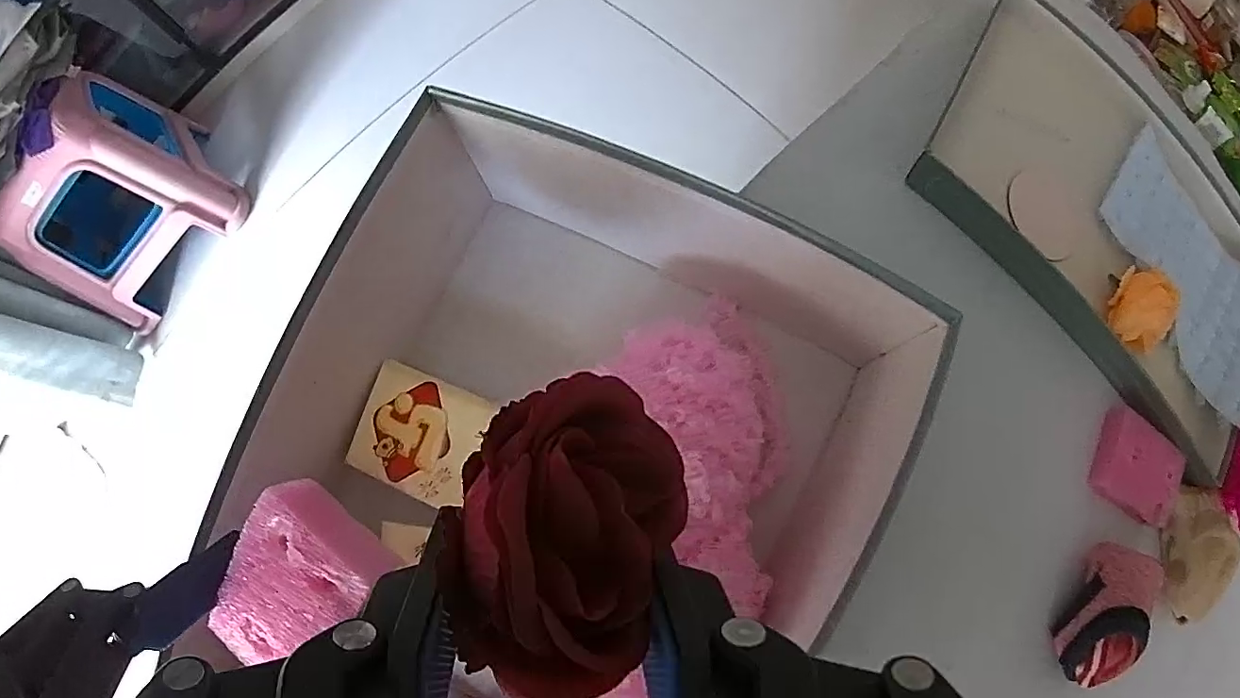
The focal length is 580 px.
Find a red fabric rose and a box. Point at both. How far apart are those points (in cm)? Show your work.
Red fabric rose: pixel (571, 482), depth: about 8.8 cm
Box: pixel (504, 247), depth: about 26.1 cm
Gap across the image: about 7.9 cm
Depth gap = 26.1 - 8.8 = 17.3 cm
Total distance = sqrt(gap across the image^2 + depth gap^2) = sqrt(7.9^2 + 17.3^2) = 19.0 cm
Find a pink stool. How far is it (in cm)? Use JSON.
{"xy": [111, 230], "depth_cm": 97.1}
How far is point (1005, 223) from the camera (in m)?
0.192
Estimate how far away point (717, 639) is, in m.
0.074
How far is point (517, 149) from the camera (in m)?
0.196
